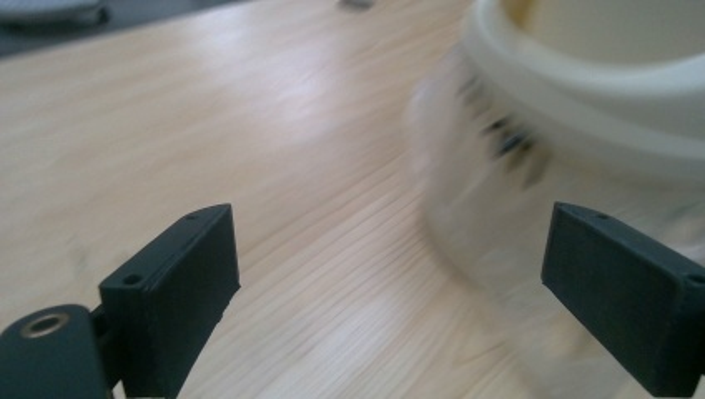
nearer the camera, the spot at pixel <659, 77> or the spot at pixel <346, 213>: the spot at pixel <659, 77>
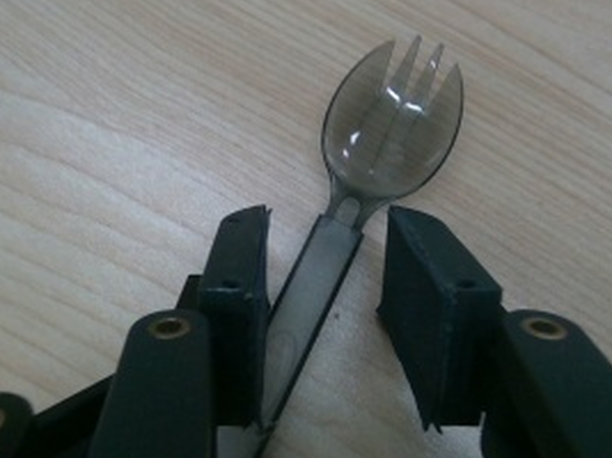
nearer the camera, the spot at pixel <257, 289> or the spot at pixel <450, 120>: the spot at pixel <257, 289>
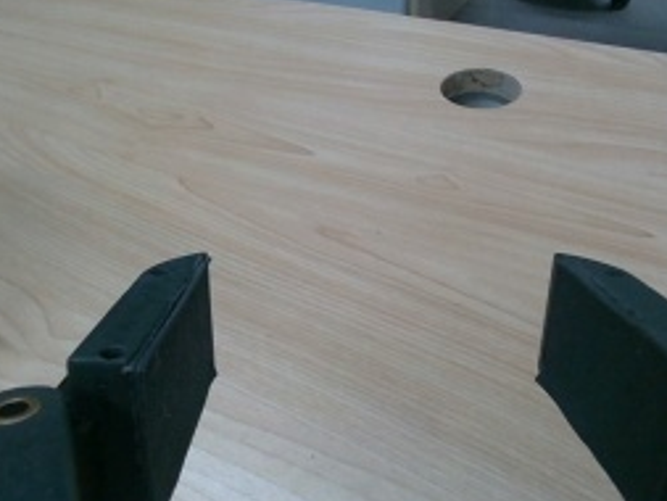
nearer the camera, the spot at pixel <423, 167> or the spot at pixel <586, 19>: the spot at pixel <423, 167>
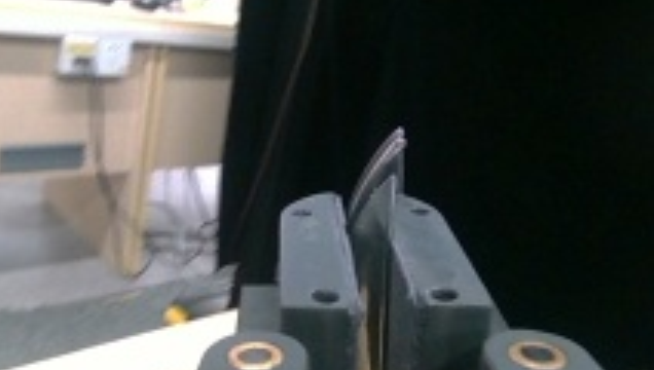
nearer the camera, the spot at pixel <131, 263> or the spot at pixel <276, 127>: the spot at pixel <276, 127>
